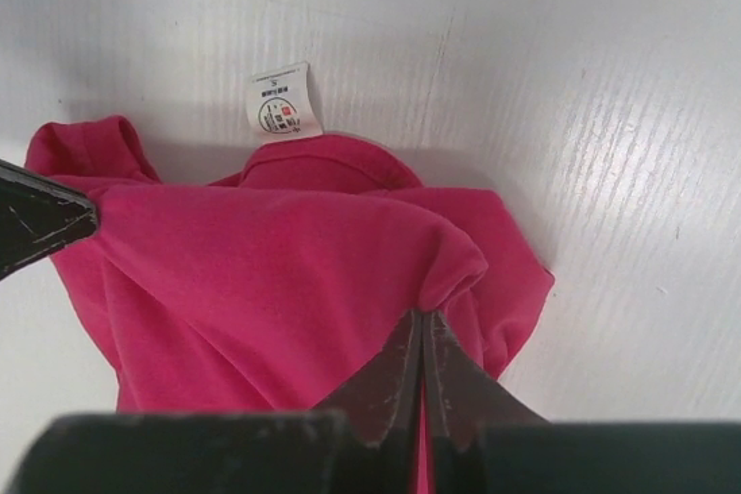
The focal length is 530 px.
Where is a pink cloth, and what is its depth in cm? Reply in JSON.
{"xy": [243, 292], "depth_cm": 17.0}
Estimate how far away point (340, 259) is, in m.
0.16
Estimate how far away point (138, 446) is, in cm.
3.2
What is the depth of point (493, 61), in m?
0.18
